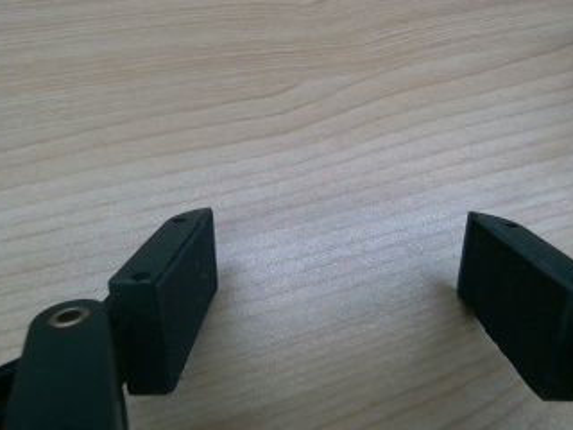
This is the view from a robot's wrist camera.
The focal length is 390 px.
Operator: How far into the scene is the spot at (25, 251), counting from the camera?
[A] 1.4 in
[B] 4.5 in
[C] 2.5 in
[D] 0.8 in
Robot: B
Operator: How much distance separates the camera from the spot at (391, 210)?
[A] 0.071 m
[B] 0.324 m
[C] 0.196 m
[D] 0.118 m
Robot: D
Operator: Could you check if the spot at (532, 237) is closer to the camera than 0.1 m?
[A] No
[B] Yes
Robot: B
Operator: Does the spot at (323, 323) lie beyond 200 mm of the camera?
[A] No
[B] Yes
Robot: A
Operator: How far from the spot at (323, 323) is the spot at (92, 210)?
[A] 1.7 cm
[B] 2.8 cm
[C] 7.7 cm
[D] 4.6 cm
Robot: C
